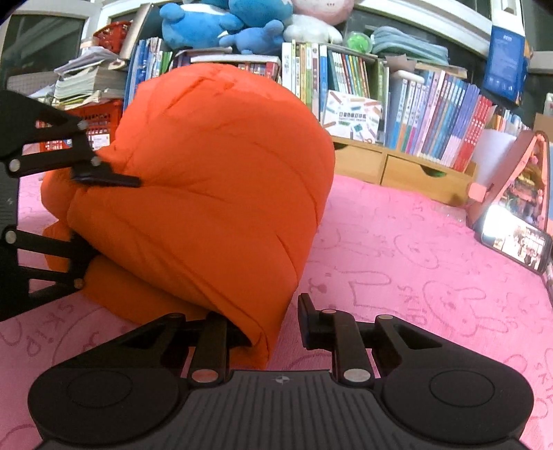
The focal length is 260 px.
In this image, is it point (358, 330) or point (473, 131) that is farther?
point (473, 131)

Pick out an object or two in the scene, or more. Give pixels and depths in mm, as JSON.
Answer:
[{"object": "pink bunny-print bedspread", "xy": [414, 249], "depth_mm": 291}]

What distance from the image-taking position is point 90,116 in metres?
0.461

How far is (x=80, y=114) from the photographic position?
0.457m

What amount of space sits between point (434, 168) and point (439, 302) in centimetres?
39.6

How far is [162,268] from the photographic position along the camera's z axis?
0.110 m

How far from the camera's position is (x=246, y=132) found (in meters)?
0.165

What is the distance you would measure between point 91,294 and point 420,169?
573mm

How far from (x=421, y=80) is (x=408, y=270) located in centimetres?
44.0

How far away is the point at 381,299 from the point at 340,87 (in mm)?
489

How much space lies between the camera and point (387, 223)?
1.138 feet

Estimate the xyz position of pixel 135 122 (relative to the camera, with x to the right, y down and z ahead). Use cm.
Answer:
(-12.3, -9.8, 17.6)

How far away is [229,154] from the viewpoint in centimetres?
15.3

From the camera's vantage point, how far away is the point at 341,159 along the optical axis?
19.67 inches

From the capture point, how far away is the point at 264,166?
15.6 centimetres

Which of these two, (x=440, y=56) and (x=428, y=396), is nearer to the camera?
(x=428, y=396)

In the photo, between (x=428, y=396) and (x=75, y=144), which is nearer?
(x=428, y=396)

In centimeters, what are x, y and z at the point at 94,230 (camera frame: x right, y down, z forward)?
(-10.8, -0.5, 12.1)
